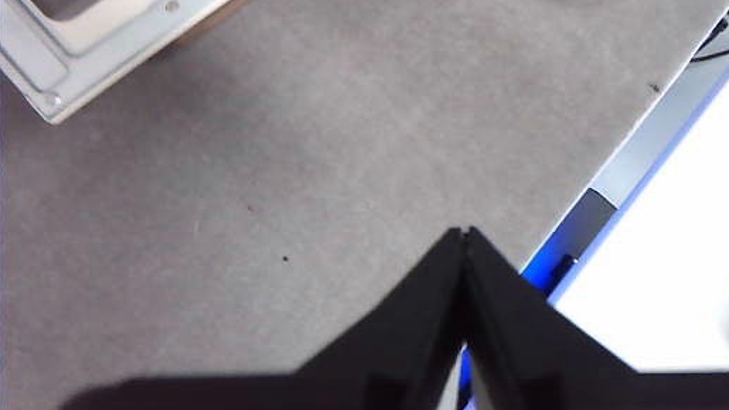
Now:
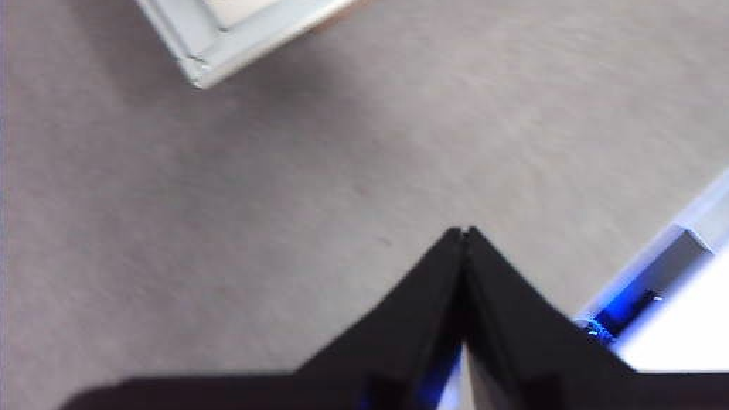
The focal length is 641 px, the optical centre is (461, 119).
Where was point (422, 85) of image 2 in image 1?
[307, 89]
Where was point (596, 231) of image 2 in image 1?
[502, 216]
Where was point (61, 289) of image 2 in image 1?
out of view
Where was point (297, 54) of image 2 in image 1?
[165, 71]
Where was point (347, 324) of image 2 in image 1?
[254, 352]
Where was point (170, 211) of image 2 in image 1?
[39, 260]
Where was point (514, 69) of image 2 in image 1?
[403, 63]
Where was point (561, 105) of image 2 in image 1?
[454, 94]
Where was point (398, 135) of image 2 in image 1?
[287, 145]
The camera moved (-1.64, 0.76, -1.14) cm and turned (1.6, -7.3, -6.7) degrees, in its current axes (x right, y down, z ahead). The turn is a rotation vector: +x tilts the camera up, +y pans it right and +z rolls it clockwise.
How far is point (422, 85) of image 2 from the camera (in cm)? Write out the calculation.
Match in image 1: (307, 89)
Lens distortion: small
With the camera's turn undone = (307, 89) rotated by (-1.6, 7.3, 6.7) degrees = (395, 95)
Disparity in x = 395 - 422 = -27 px
Pixels from centre = 395 - 461 = -66 px
Depth = (focal length · move right - pixels from centre · move ahead) / disparity = (641 · (-1.64) - (-66) · (-1.14)) / (-27) = (-1051.24 - 75.24) / (-27) = -1126.48 / (-27) = 41.7 cm
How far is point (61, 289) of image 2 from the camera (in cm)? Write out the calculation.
Match in image 1: out of view, so can't triangulate
Estimated depth ≈ 37.0 cm
